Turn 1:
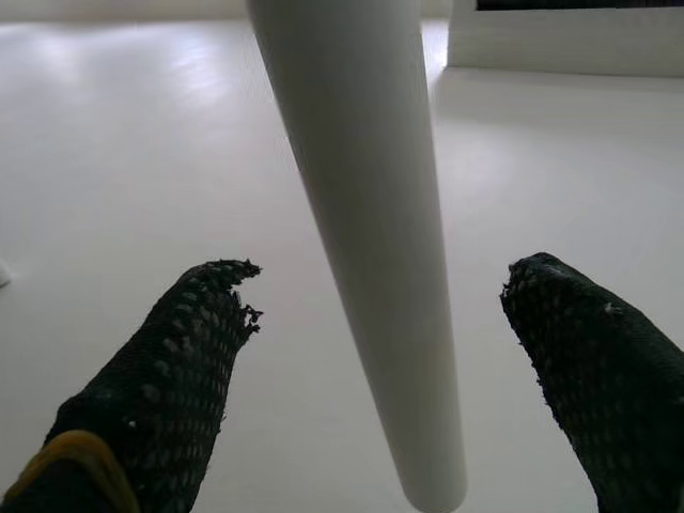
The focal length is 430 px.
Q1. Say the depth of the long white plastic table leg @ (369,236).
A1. 7.2cm

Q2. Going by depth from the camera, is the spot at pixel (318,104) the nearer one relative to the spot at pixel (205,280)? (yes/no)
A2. yes

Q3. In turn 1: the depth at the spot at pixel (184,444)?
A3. 6.4cm

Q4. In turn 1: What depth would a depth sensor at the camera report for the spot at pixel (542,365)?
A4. 8.3cm

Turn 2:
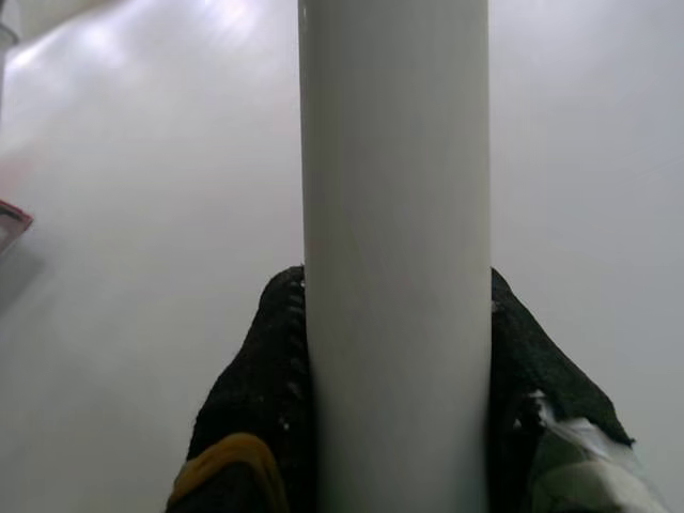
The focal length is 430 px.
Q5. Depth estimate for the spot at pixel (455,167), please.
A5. 5.8cm

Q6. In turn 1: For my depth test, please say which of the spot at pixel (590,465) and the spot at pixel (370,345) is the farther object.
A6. the spot at pixel (370,345)

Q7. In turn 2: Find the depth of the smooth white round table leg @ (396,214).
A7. 5.6cm

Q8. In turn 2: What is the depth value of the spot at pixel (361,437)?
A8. 6.0cm

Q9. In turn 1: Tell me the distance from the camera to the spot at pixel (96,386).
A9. 6.3cm

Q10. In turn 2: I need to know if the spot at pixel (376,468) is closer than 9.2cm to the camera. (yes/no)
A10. yes

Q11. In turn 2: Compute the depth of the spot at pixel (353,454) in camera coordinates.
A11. 6.1cm

